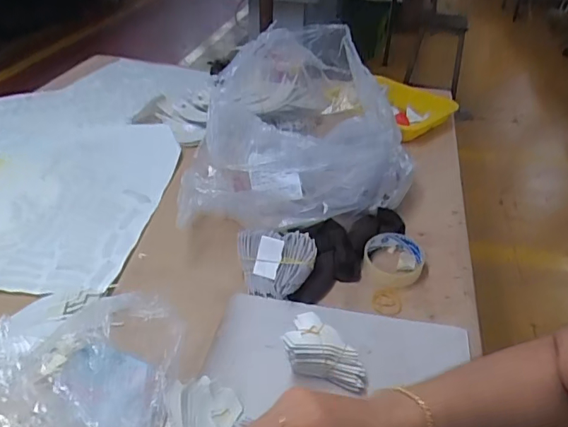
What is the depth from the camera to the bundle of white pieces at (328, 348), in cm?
54.1
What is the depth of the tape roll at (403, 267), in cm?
68.2
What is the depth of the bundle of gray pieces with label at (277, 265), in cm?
65.0
